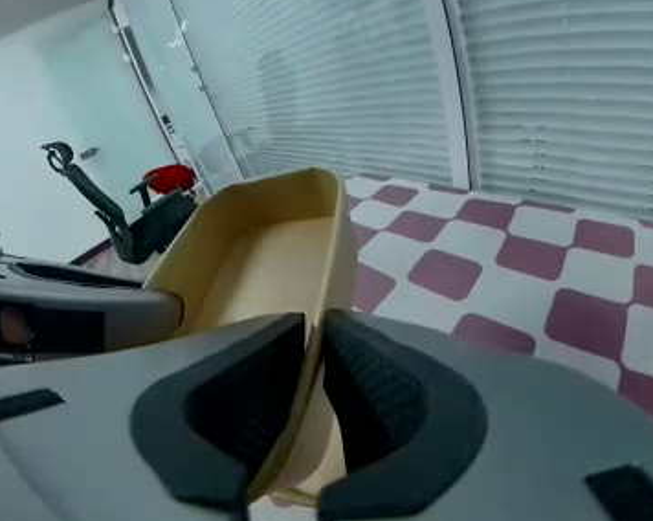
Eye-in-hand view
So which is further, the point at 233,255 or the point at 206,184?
point at 206,184
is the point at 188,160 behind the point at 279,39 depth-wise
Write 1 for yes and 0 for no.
1
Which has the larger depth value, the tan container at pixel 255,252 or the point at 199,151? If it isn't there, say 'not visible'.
point at 199,151
